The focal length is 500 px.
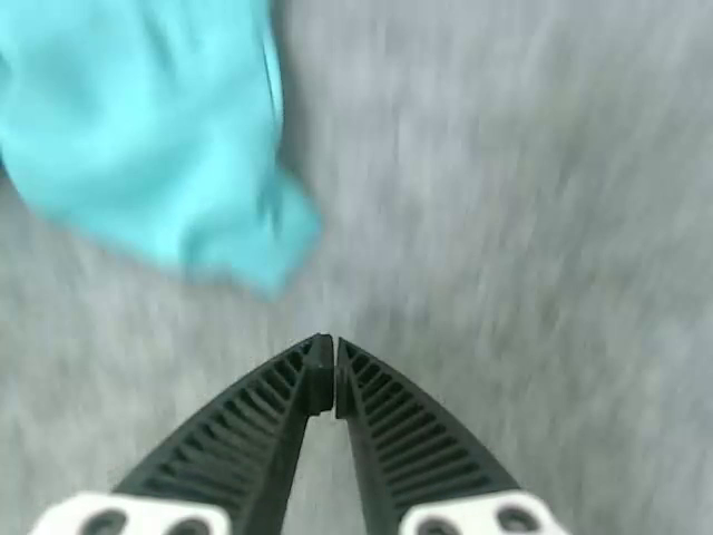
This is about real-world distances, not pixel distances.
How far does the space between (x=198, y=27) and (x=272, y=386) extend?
4.23 inches

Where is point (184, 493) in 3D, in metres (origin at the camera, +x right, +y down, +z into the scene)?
(-0.028, 0.035, 0.078)

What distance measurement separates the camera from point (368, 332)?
154 millimetres

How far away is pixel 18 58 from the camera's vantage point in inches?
5.40

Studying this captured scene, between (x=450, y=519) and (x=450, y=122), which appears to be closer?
(x=450, y=519)

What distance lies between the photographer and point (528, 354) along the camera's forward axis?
15.4 centimetres

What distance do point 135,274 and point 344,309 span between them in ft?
0.21

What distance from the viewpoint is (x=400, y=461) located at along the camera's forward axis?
0.09 m

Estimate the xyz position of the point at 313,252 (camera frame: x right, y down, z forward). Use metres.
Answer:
(-0.017, -0.005, 0.158)

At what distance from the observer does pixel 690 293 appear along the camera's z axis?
159 mm

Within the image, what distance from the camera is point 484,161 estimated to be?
0.17 metres

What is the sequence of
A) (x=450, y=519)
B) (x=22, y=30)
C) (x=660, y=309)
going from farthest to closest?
(x=660, y=309), (x=22, y=30), (x=450, y=519)

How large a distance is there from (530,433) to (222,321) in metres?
0.10

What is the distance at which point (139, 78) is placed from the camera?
14.3 centimetres

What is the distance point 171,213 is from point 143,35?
0.05 m

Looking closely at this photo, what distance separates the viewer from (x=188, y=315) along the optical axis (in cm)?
15.4

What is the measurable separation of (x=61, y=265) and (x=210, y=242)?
0.05m

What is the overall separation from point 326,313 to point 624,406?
0.306 ft

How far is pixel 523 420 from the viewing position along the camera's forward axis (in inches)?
5.87

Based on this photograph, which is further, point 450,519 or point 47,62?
point 47,62

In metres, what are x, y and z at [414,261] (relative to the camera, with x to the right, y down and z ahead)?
(0.015, -0.002, 0.159)

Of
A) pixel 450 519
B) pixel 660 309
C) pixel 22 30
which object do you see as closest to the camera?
pixel 450 519

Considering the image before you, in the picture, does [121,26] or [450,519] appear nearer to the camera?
[450,519]
